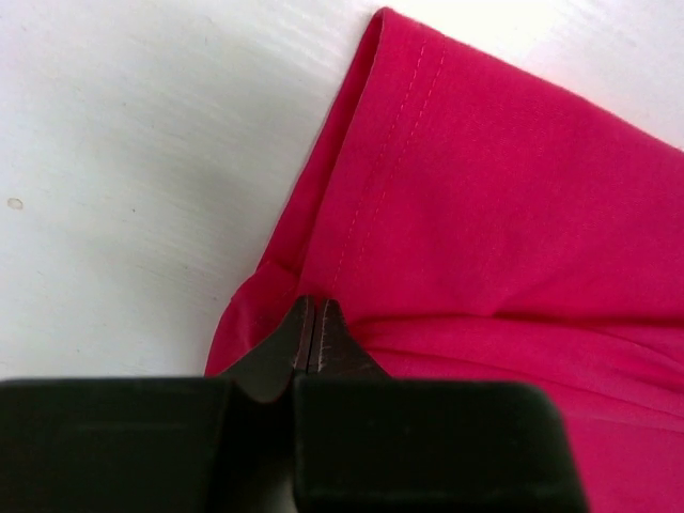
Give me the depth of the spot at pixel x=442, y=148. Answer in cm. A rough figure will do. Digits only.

14

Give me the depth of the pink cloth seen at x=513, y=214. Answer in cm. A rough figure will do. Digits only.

15

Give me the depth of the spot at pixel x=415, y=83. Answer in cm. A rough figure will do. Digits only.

13

